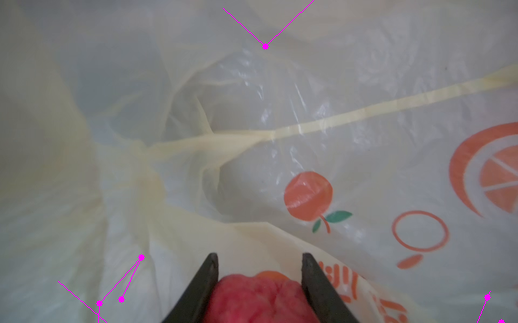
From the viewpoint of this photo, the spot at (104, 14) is twenty-two centimetres away.
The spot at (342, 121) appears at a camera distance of sixteen centimetres.
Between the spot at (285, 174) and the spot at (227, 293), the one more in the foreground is the spot at (227, 293).
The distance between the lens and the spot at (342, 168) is sixteen centimetres.
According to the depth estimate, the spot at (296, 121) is sixteen centimetres from the camera.
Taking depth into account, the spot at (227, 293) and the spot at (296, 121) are thirteen centimetres apart.
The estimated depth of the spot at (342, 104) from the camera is sixteen centimetres.
